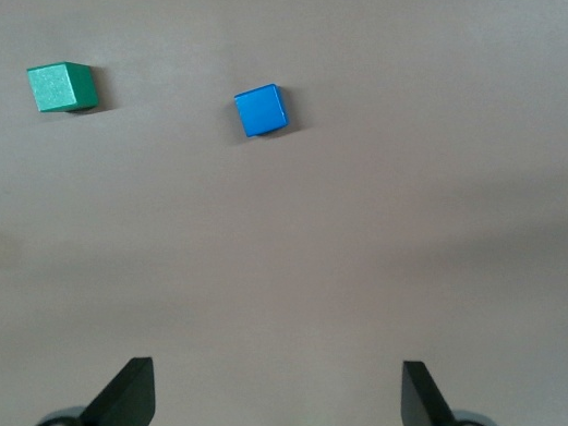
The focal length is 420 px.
> More than 100 centimetres between the camera and the spot at x=472, y=379? (yes/no)
no
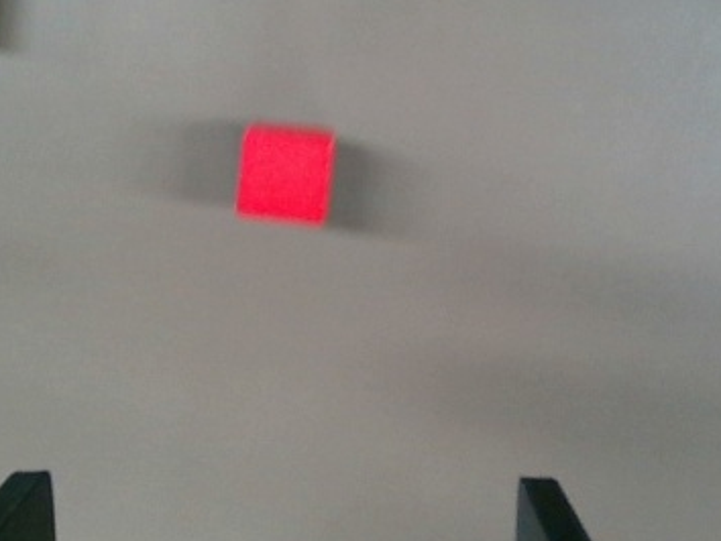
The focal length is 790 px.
> More than 30 centimetres between the camera and the spot at x=326, y=167? (yes/no)
yes
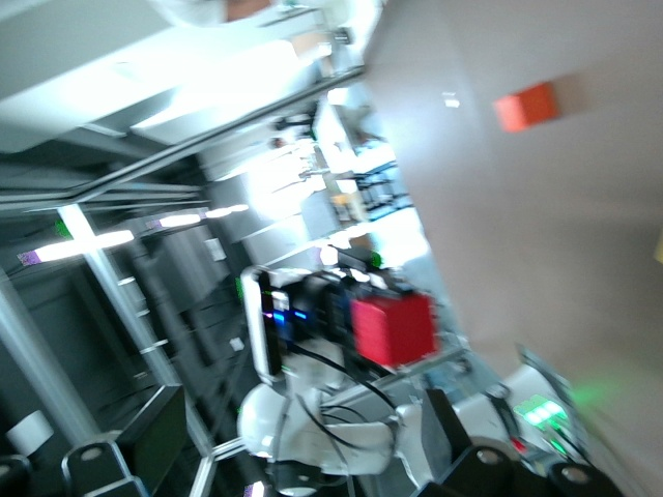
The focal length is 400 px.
> More than 230 centimetres between the camera and the spot at x=404, y=97? (yes/no)
no
